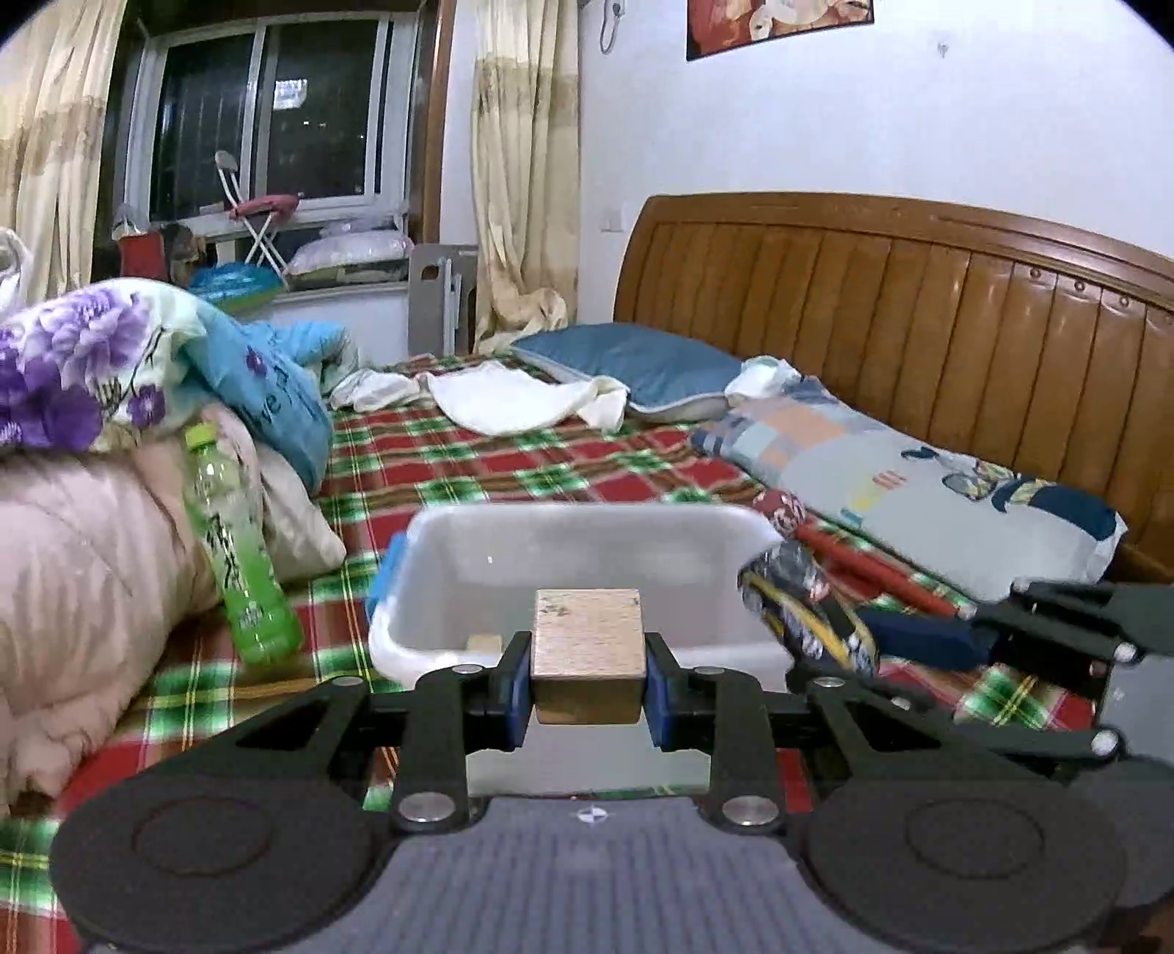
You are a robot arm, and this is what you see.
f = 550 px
0.49 inches wide hole, the wooden block at [588, 654] pass or not
Write 1 for yes and 0 for no.
Answer:
0
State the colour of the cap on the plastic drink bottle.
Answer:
The bottle's cap is green.
Which object has the greater depth, the green bottle at [239, 544] or the object at [804, 606]?
Answer:
the green bottle
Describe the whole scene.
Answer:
A gripper holds a wooden block in front of a whitish plastic bin on a bed with a plaid cover. Pillows, bedding and a plastic drink bottle lie around the bin, and part of another mechanical device is visible on the right. Behind them are a wooden headboard, curtains and a dark window.
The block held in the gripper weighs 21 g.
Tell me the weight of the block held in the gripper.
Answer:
The block held in the gripper weighs 21 g.
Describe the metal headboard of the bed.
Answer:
The headboard isn't metal; it looks like brown wood with vertical panels.
